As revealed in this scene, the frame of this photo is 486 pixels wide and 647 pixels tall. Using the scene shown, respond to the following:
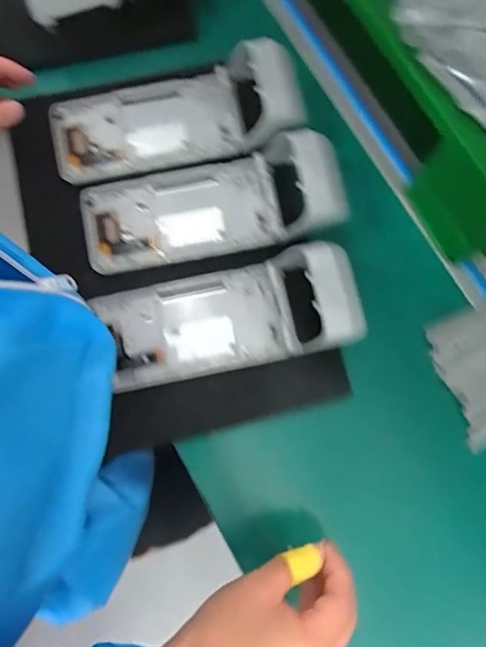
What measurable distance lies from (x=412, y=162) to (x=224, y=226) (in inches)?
7.93

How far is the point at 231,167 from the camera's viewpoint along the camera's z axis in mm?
405

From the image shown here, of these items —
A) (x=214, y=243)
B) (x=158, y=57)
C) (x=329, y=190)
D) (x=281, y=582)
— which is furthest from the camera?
(x=158, y=57)

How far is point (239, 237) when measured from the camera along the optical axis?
39.6 centimetres

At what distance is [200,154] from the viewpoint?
0.412m

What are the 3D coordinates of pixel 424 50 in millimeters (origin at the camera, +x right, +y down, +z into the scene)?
(131, -197, 318)

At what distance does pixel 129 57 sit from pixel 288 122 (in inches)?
7.32

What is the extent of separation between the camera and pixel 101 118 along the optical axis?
0.416 metres

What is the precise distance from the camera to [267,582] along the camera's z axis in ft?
0.915

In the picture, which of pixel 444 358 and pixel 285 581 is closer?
pixel 285 581

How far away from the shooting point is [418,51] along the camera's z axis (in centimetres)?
32.1

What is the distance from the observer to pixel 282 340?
376mm

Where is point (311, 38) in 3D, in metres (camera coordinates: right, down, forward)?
(0.070, -0.295, 0.456)

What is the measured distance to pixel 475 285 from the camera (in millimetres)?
411

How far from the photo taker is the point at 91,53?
1.410 feet

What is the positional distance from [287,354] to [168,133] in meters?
0.236

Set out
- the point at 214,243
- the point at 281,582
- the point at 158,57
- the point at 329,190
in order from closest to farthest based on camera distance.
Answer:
the point at 281,582 < the point at 329,190 < the point at 214,243 < the point at 158,57

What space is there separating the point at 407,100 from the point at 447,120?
133 millimetres

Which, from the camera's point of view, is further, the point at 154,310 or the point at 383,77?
the point at 383,77

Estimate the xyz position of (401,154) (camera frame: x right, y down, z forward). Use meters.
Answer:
(0.156, -0.168, 0.437)

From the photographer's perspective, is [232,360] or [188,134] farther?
[188,134]

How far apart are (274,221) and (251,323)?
0.095 metres

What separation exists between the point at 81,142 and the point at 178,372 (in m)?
0.233
